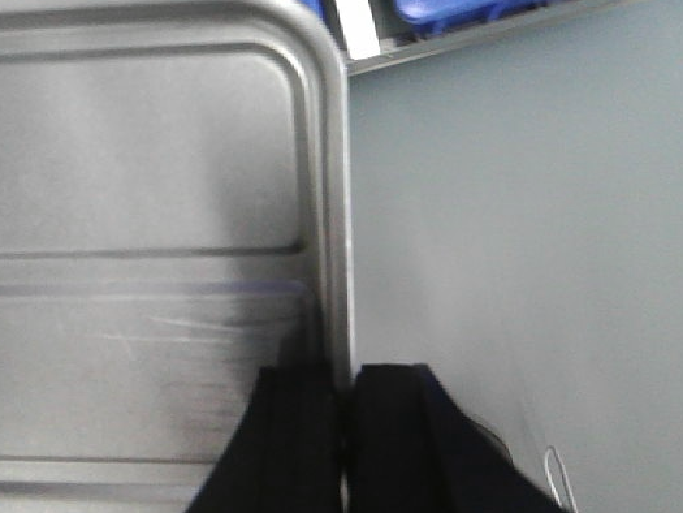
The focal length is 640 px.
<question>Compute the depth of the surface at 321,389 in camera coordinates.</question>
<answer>Somewhere near 10 centimeters.</answer>
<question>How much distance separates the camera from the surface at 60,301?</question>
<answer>Its depth is about 13 centimeters.</answer>
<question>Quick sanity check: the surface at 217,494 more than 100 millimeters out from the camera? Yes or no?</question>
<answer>no</answer>
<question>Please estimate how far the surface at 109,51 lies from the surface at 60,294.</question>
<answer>My estimate is 5 centimeters.</answer>
